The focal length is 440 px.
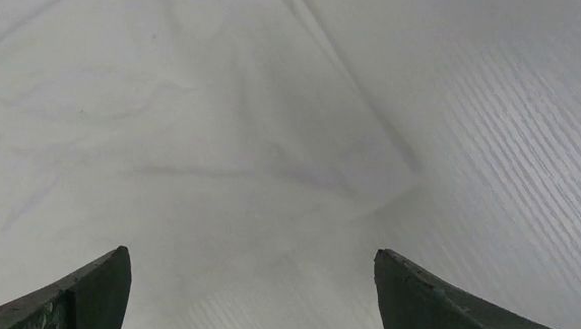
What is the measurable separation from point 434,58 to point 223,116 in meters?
0.102

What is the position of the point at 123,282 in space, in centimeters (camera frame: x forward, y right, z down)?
(13.2, -5.2, 3.7)

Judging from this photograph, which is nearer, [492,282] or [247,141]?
[492,282]

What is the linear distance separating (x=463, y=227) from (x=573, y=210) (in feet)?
0.137

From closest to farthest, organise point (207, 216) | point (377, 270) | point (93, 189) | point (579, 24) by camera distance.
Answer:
point (377, 270)
point (579, 24)
point (207, 216)
point (93, 189)

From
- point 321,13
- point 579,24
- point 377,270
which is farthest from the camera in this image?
point 321,13

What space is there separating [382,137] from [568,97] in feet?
0.240

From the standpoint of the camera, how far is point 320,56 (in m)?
0.210

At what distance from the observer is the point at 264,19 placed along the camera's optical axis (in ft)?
0.711

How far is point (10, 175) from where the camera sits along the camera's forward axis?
0.267 meters

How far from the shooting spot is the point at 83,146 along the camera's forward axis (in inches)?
9.84

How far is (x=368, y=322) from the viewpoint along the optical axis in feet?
0.680

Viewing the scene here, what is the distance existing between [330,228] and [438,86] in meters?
0.079

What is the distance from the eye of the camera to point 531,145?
0.186 metres

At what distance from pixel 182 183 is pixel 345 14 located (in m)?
0.117

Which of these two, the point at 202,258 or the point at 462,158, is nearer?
the point at 462,158

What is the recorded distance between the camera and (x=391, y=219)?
20.3 cm

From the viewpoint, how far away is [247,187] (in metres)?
0.222

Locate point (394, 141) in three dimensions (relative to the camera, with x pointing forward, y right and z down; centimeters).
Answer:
(20.1, 4.6, -1.0)

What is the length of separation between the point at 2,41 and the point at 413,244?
268 mm

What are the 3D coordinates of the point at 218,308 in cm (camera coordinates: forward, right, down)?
(22.9, -3.9, 7.7)

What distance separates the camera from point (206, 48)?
22.6 centimetres

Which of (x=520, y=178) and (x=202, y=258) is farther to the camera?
(x=202, y=258)
